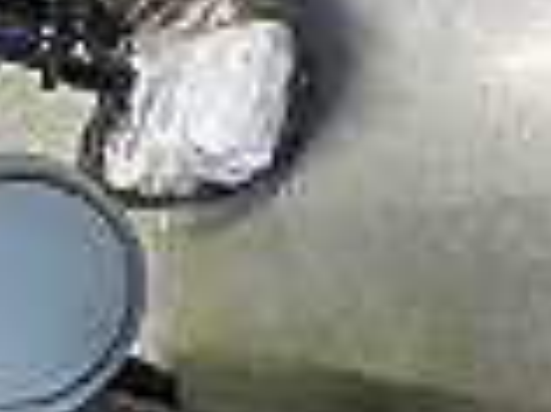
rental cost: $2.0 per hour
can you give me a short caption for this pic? a crinkly white and silvery thing with a dark edge sits near a rounded blue-grey object on a speckled surface.
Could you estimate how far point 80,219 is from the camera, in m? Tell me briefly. It's 0.33 m away.
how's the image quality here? blurry and low-res
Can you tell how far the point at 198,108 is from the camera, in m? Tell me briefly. About 0.57 m.
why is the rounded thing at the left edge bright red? it's not red, it's a blue-grey colour.
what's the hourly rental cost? $2.0 per hour
